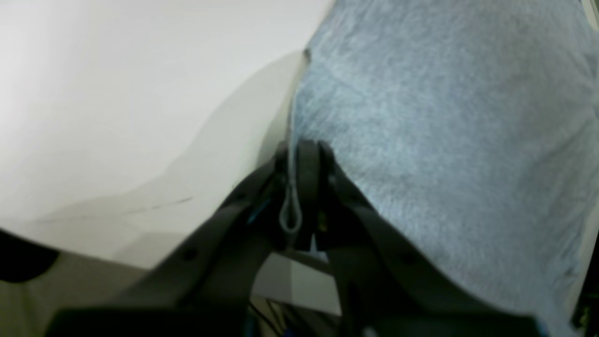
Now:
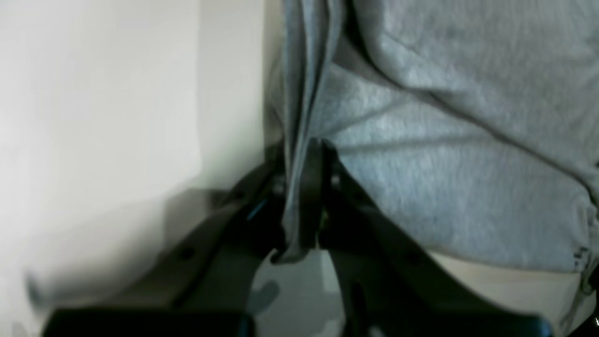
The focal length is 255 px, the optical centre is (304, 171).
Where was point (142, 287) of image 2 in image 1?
on the gripper
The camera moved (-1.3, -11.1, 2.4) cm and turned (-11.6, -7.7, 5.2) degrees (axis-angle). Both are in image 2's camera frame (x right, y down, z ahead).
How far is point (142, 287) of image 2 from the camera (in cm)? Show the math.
Match in image 1: it moves with the camera, so can't triangulate
Depth ≈ 5.3 cm
